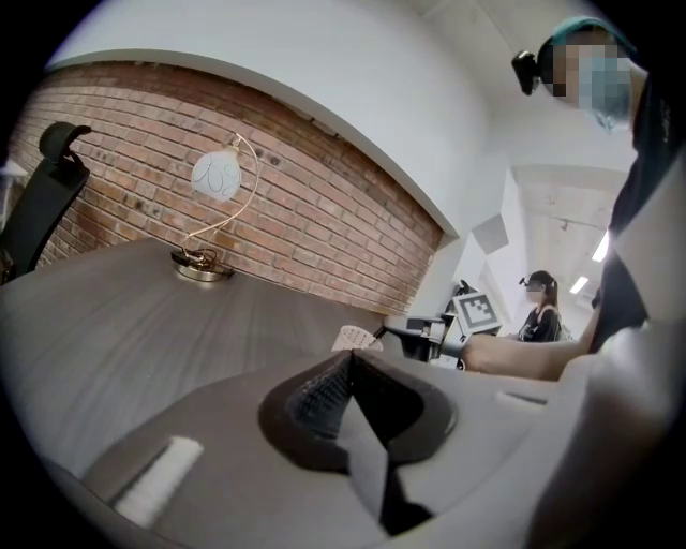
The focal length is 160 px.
Query: Quick sanity check: the spot at (330,160) more than 100 cm out from the camera? Yes or no?
Result: No
Query: How far does the camera sit from the spot at (277,354)?
Result: 27.9 cm
Query: Guess how far the spot at (390,247) is from the lens.
Result: 85.2 cm
